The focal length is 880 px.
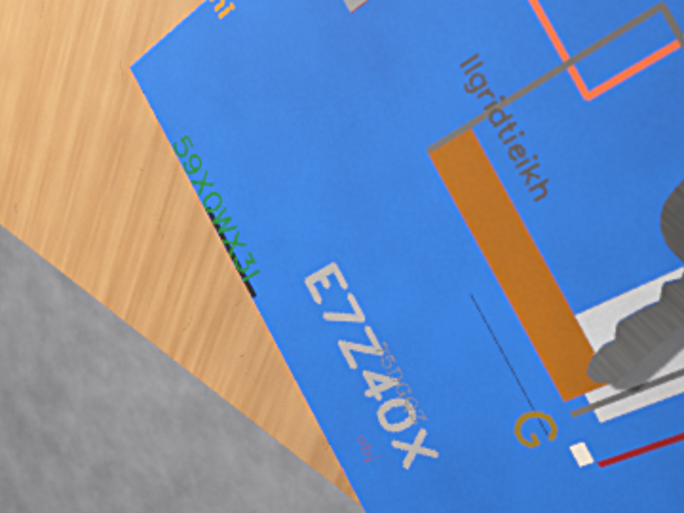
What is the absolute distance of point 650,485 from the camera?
168mm

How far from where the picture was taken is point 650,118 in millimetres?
151

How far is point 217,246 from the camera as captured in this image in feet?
1.055

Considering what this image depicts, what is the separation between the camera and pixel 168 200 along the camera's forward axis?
32.9 centimetres

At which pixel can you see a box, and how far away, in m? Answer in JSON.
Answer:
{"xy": [681, 2], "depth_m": 0.143}

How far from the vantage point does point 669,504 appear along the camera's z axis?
0.167 metres

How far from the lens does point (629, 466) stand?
6.68 inches
